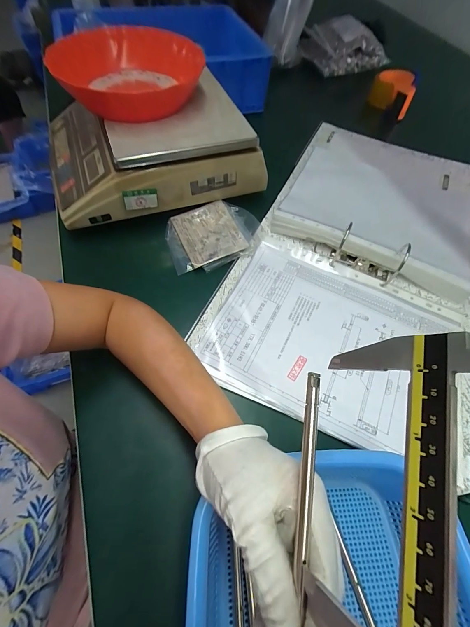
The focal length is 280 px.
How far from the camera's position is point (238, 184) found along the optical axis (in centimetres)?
44.6

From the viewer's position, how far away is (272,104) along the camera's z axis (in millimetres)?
674

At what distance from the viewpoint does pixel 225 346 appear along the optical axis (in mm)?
341

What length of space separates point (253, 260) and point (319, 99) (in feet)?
1.935

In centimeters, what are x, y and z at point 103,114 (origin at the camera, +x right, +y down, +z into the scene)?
(-17.4, -26.2, 36.6)

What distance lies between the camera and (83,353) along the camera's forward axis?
32.1 cm

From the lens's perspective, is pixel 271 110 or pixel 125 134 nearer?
pixel 125 134

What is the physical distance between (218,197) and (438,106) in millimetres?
898

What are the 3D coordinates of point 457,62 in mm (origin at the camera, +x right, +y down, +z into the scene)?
(589, -665, 737)

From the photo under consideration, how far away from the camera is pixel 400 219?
0.464 meters

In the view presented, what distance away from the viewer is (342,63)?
69.4 cm

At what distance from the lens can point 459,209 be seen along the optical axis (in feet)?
1.590

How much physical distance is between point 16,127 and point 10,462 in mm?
1508

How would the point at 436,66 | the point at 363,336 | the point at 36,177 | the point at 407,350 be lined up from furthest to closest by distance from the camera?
the point at 36,177 > the point at 436,66 > the point at 363,336 > the point at 407,350

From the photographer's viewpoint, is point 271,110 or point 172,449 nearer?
point 172,449

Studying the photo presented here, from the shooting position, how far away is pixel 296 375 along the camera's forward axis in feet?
1.101

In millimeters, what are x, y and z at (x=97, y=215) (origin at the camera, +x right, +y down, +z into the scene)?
(-195, -139, 393)

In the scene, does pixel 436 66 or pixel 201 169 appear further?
pixel 436 66

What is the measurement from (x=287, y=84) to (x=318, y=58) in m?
0.092

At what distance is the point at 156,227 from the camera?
0.444 meters

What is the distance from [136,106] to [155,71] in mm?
129

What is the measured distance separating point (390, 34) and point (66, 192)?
979 mm

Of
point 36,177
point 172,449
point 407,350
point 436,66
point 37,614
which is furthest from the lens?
point 36,177
